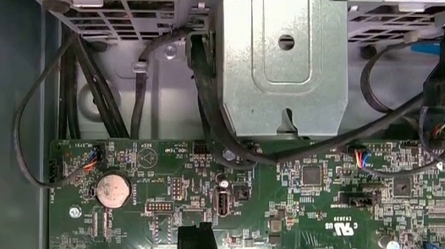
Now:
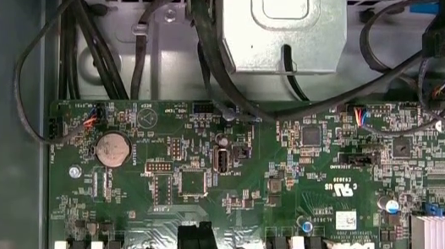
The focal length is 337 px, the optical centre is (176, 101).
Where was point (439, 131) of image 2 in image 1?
[440, 169]
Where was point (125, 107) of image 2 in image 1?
[125, 147]
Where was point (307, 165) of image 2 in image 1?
[307, 205]
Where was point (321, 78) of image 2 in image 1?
hidden
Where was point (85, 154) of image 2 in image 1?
[85, 193]
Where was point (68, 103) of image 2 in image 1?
[68, 143]
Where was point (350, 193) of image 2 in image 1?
[351, 232]
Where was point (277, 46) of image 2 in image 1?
[278, 110]
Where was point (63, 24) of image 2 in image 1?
[63, 60]
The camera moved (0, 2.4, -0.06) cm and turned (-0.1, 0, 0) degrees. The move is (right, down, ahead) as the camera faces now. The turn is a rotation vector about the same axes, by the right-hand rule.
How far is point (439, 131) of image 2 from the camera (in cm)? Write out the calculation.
Same point in image 1: (440, 169)
Lens distortion: small
Without the rotation = (440, 169) rotated by (0.1, 0, 0) degrees = (440, 168)
Disparity in y = 168 - 131 = 37 px
Pixels from centre = 168 - 101 = 67 px
Depth = (focal length · move down - pixels from centre · move ahead) / disparity = (337 · 2.4 - 67 · (-0.06)) / 37 = (808.8 - (-4.02)) / 37 = 812.82 / 37 = 22.0 cm
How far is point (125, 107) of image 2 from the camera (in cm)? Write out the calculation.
Same point in image 1: (125, 147)
Lens distortion: small
Without the rotation = (125, 147) rotated by (0.1, 0, 0) degrees = (125, 146)
Disparity in y = 146 - 107 = 39 px
Pixels from centre = 146 - 101 = 45 px
Depth = (focal length · move down - pixels from centre · move ahead) / disparity = (337 · 2.4 - 45 · (-0.06)) / 39 = (808.8 - (-2.7)) / 39 = 811.5 / 39 = 20.8 cm
